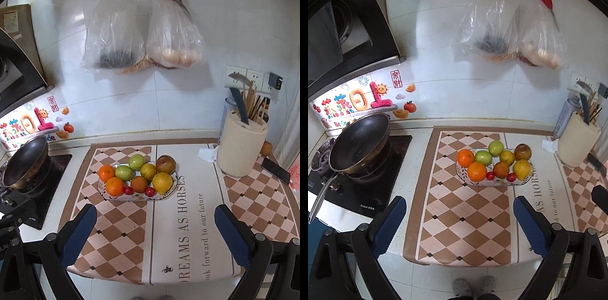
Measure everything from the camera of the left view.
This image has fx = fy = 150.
distance camera the orange @ column 266, row 147
Measure in centimeters. Answer: 51.7
is the brownish apple @ column 166, row 163 over 2.7 cm wide Answer: yes
